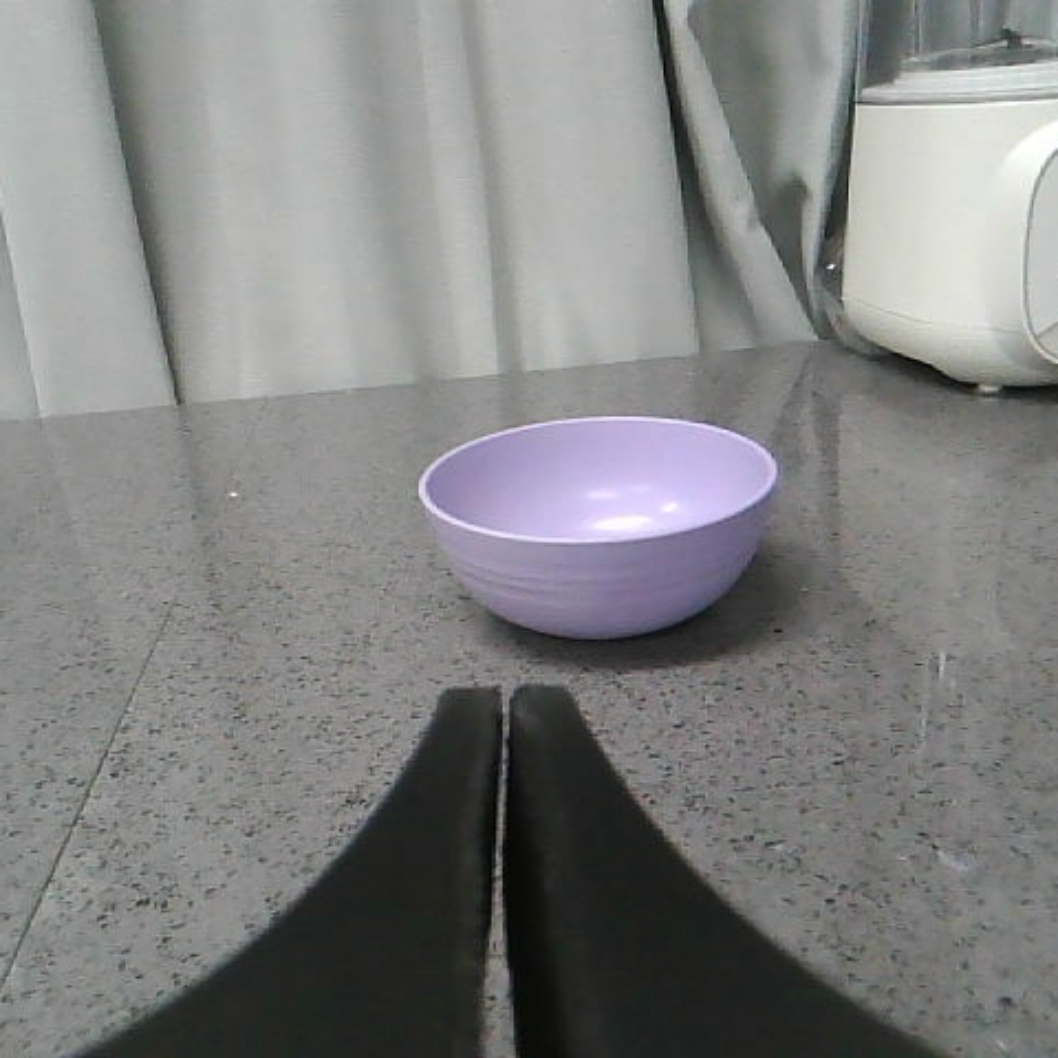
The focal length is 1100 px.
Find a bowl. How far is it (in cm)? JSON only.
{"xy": [560, 545], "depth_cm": 36.0}
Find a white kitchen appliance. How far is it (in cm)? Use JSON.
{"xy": [1030, 181], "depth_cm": 58.4}
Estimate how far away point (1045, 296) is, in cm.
60.3
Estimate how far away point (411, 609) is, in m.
0.456
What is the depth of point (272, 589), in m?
0.487
